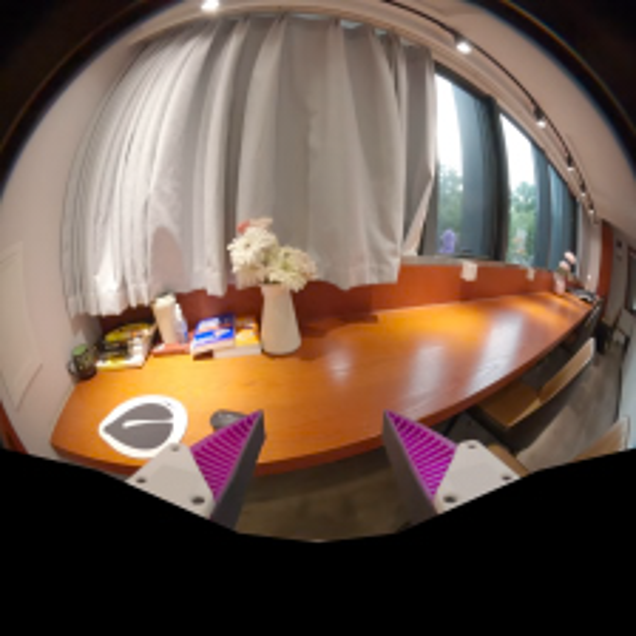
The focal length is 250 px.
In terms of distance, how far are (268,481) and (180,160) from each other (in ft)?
4.71

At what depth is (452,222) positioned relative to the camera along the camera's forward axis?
115.6cm

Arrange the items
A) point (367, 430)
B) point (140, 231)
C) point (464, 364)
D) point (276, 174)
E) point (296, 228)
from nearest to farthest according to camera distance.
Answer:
point (367, 430)
point (140, 231)
point (464, 364)
point (276, 174)
point (296, 228)

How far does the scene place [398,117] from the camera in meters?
0.70

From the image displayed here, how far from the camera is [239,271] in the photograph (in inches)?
25.46

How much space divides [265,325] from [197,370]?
25.0 centimetres

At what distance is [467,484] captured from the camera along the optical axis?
0.205ft

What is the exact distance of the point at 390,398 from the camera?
0.56 metres

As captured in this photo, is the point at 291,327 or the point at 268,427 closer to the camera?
the point at 268,427

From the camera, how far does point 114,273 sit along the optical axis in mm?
530

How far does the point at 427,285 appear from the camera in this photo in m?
1.11

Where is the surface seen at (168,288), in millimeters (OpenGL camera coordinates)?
(-497, 96, -716)

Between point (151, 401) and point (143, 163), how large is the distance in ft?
2.19

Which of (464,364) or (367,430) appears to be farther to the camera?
(464,364)

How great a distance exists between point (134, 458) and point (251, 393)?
1.120 feet

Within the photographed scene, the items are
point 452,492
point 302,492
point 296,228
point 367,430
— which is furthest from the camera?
point 302,492

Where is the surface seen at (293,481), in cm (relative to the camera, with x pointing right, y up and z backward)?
(-12.7, -84.2, -106.8)

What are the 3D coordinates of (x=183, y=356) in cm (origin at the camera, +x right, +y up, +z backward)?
(-44.0, -12.7, -71.7)

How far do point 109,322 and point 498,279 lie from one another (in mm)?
2099

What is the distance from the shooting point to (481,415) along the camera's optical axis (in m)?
0.82

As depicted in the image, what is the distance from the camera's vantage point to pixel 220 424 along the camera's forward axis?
437mm

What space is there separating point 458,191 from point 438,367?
1054 mm
